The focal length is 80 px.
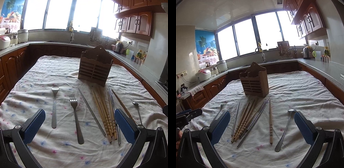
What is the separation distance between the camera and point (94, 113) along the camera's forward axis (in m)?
0.260

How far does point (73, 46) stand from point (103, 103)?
3.955ft

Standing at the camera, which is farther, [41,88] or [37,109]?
[41,88]

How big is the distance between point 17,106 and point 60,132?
0.167m

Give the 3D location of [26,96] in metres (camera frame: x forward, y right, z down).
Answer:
(0.245, -0.204, 0.046)

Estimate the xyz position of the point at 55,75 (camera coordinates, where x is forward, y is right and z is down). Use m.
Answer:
(0.415, -0.149, -0.047)

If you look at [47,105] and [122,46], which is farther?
[122,46]

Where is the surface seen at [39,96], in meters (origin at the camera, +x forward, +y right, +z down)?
(0.268, -0.159, 0.045)

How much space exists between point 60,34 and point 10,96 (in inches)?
71.82

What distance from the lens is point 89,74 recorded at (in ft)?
1.322

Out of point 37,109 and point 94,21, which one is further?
point 94,21

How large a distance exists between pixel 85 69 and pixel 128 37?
183.3 cm

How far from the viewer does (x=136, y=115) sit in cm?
27.3

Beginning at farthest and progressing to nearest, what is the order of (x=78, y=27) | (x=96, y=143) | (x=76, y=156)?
(x=78, y=27)
(x=96, y=143)
(x=76, y=156)

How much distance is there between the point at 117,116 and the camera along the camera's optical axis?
0.100 meters

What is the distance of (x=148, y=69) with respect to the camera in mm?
831

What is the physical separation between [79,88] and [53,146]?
0.835 feet

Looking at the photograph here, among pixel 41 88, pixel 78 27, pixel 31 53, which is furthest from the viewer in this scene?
pixel 78 27

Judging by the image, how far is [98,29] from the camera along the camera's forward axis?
1.483 metres

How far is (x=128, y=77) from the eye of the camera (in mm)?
596

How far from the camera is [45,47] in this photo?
1.213 m

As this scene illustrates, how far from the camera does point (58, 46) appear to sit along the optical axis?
1241 millimetres

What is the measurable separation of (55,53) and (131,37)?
1.598m
